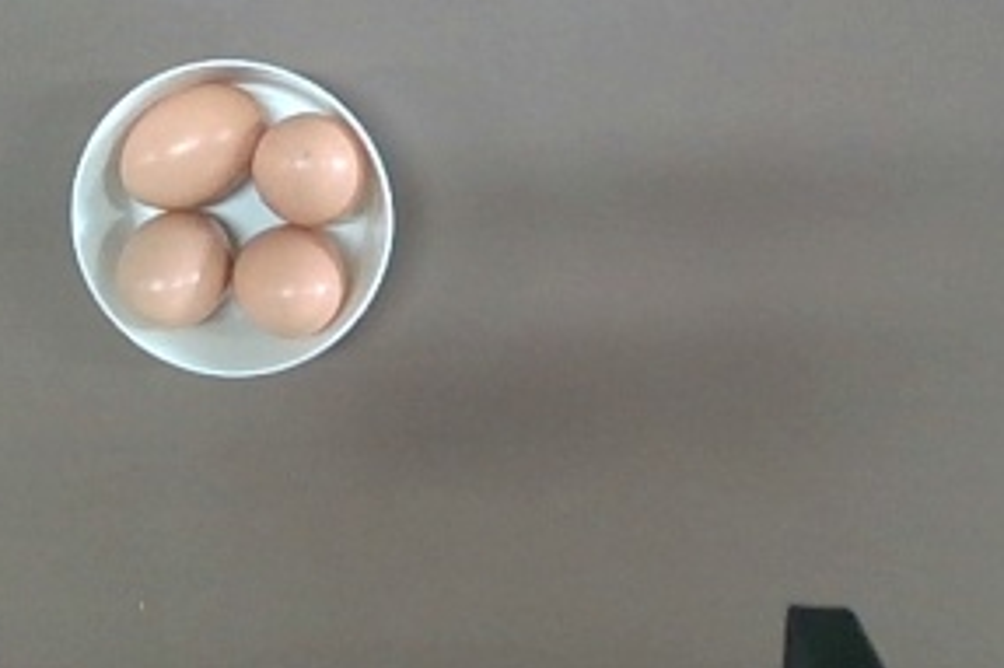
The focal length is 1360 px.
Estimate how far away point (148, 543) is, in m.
0.569
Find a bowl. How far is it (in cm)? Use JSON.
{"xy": [225, 344], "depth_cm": 51.9}
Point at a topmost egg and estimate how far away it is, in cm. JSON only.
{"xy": [187, 152], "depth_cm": 50.8}
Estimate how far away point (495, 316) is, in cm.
55.6
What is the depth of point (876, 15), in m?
0.541
